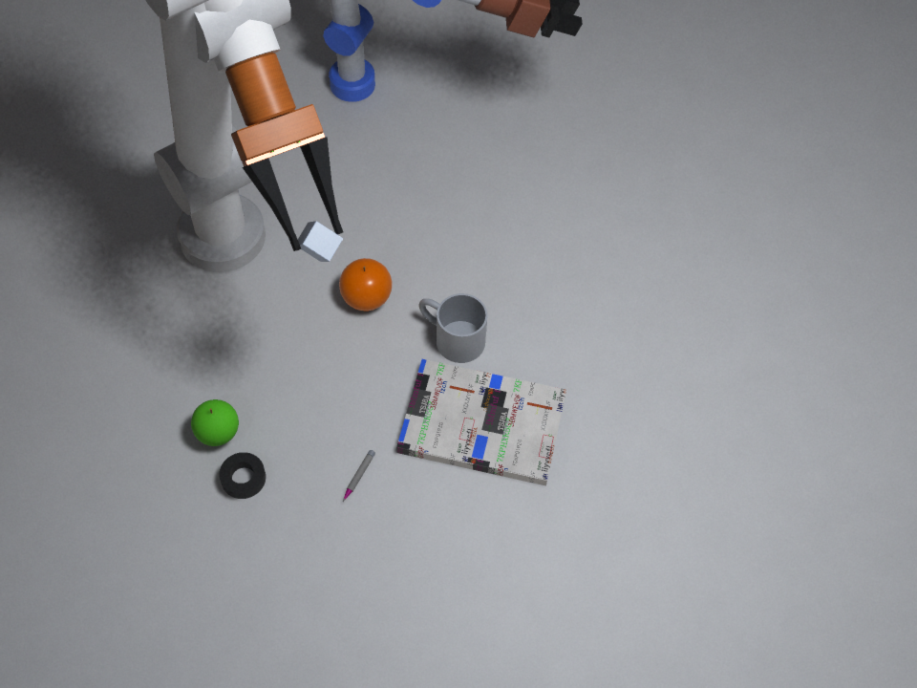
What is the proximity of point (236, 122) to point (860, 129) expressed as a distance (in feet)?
3.406

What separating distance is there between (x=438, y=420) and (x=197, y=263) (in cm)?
45.5

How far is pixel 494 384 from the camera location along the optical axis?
1.769 m

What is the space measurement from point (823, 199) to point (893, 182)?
12.4 centimetres

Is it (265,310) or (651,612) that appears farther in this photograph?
(265,310)

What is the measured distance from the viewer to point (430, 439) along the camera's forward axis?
1.722m

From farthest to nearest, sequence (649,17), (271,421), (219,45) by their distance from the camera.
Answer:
(649,17), (271,421), (219,45)

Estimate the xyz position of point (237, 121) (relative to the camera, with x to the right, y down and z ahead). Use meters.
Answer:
(-0.365, -0.367, 2.033)

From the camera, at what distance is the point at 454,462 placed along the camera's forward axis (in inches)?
67.52

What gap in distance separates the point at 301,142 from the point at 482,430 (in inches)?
19.89

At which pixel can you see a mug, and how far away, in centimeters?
(458, 326), 183.5 centimeters

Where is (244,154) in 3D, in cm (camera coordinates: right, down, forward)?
(-24.9, -22.0, 142.6)

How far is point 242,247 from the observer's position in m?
1.862

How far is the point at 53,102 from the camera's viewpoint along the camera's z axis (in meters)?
2.045

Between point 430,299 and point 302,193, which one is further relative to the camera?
point 302,193

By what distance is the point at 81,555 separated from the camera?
164.2 centimetres

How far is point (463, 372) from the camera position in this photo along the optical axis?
1779mm

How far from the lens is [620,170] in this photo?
78.72 inches
